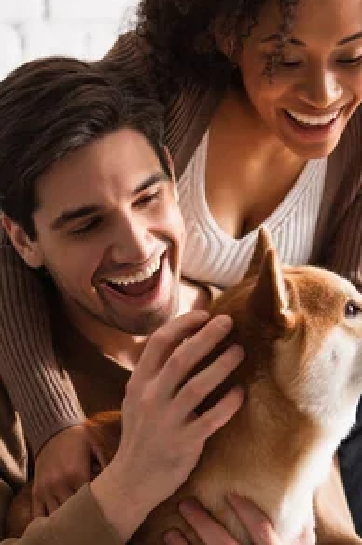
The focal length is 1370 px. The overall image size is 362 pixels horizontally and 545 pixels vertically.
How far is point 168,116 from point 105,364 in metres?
0.36

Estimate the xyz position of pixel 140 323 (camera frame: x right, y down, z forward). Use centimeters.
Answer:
(-4, 5, 146)

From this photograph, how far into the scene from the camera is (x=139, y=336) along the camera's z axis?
154 centimetres

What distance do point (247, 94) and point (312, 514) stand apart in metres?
0.61

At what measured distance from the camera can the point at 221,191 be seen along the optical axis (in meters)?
1.86

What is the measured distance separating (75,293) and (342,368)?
0.32 m

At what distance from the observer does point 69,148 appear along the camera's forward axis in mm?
1429

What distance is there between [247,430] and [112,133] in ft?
1.15

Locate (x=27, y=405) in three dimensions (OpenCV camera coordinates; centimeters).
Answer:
(-16, 14, 142)

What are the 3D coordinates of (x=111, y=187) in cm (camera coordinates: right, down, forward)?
(-7, -9, 143)

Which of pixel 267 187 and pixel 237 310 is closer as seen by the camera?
pixel 237 310

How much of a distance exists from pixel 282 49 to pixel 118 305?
1.31 feet

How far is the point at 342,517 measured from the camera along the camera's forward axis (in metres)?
1.61

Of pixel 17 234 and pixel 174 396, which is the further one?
pixel 17 234

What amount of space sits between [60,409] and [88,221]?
198 mm

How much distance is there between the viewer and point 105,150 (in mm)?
1437

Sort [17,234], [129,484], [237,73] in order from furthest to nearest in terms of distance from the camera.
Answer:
1. [237,73]
2. [17,234]
3. [129,484]

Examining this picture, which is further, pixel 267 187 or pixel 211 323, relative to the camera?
pixel 267 187

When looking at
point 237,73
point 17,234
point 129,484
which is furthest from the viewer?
point 237,73

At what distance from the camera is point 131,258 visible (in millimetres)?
1416

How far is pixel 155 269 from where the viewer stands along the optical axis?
4.74ft

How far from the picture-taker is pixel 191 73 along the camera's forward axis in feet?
5.89

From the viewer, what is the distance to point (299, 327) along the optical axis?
1.30m
